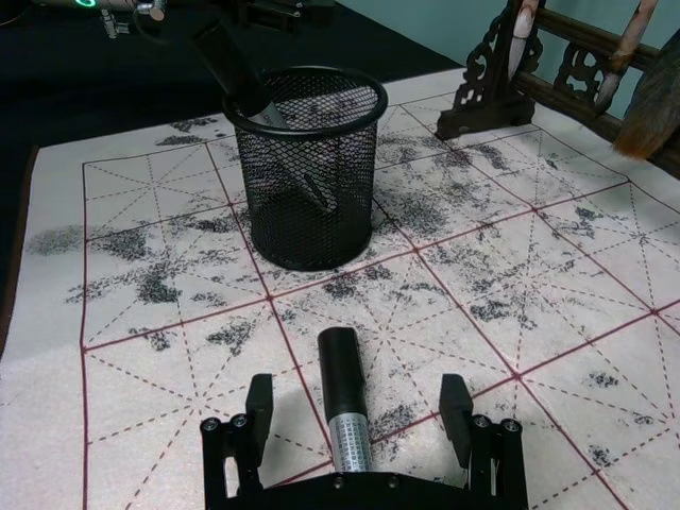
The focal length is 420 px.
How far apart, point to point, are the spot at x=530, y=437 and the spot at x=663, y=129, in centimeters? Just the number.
18.9
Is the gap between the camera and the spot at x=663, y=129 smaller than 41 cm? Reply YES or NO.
YES
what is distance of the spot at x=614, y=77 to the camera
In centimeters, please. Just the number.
26.6
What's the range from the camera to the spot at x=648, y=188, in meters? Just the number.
0.331
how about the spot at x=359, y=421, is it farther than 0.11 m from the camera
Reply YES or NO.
YES
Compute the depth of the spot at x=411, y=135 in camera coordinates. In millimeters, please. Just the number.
396
